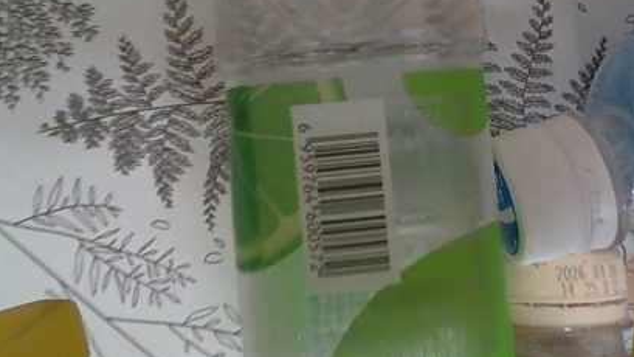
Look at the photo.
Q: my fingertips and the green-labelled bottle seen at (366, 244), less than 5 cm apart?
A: yes
